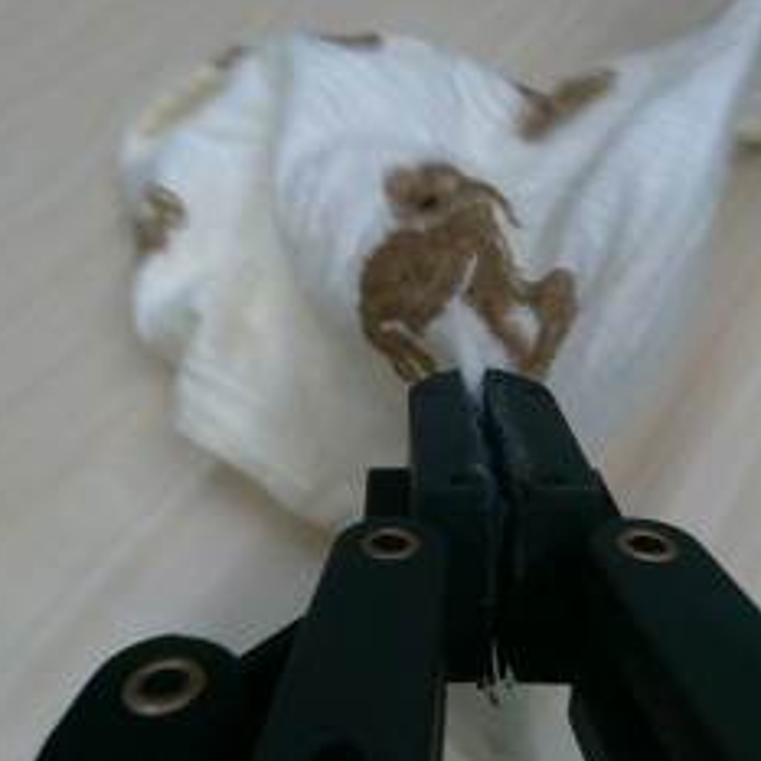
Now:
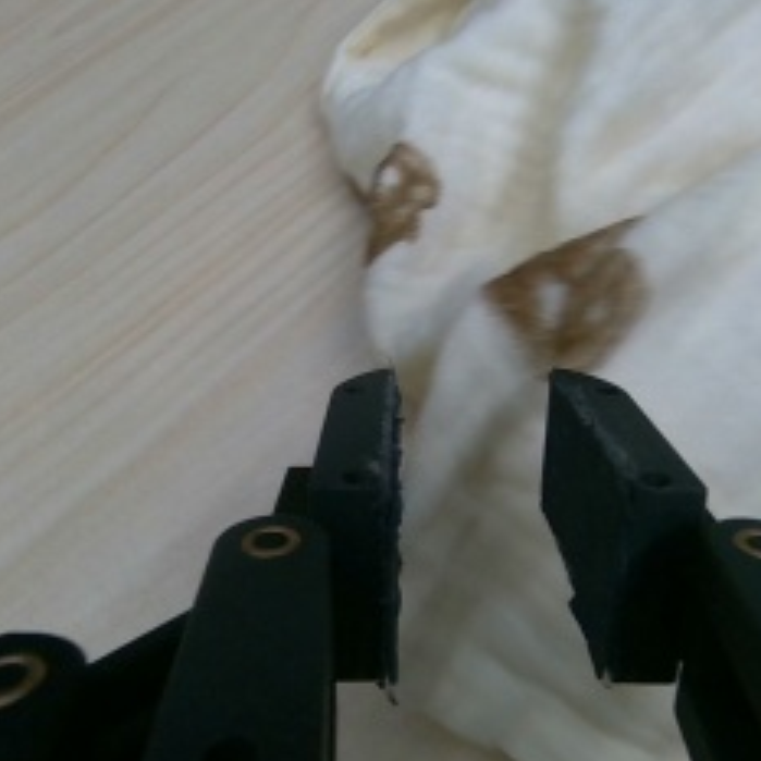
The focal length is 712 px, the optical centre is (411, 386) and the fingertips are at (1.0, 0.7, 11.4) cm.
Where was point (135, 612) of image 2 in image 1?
out of view
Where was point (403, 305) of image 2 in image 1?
[160, 297]
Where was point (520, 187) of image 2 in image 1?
[258, 209]
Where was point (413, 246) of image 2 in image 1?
[168, 256]
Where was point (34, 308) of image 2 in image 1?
out of view
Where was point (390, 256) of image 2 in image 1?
[149, 265]
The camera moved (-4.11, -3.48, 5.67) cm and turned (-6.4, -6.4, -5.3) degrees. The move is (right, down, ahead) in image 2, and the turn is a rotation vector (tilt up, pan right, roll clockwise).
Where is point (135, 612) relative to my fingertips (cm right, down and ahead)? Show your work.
Same point in image 1: out of view, so can't triangulate
Depth by eye ≈ 14.3 cm
Right of the camera = (x − centre x) × depth ÷ focal length = (135 − 411) × 14.3 ÷ 712 = -5.5 cm
Down from the camera = (y − centre y) × depth ÷ focal length = (612 − 386) × 14.3 ÷ 712 = 4.5 cm
From the fingertips = (right, down, depth) − fingertips = (-5.5, 4.5, 14.3) − (1.0, 0.7, 11.4) = (-6.5, 3.8, 2.9) cm
If I closed now, would that point be between the fingertips? no
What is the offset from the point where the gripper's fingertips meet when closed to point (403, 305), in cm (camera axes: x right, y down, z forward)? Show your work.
Same point in image 1: (160, 297)
Lens distortion: small
Without the rotation = (160, 297) rotated by (6.4, 6.4, 5.3) degrees = (255, 200)
Shift in x = 255 − 403 = -148 px
Pixels from centre = 255 − 411 = -156 px
Depth = (focal length × move right − pixels from centre × move ahead) ÷ shift = (712 × (-4.11) − (-156) × 5.67) ÷ (-148) = (-2926.32 − (-884.52)) ÷ (-148) = -2041.8 ÷ (-148) = 13.8 cm
Right of the camera = (x − centre x) × depth ÷ focal length = (403 − 411) × 13.8 ÷ 712 = -0.2 cm
Down from the camera = (y − centre y) × depth ÷ focal length = (305 − 386) × 13.8 ÷ 712 = -1.6 cm
From the fingertips = (right, down, depth) − fingertips = (-0.2, -1.6, 13.8) − (1.0, 0.7, 11.4) = (-1.2, -2.3, 2.4) cm
If I closed now, would that point be between the fingertips? no
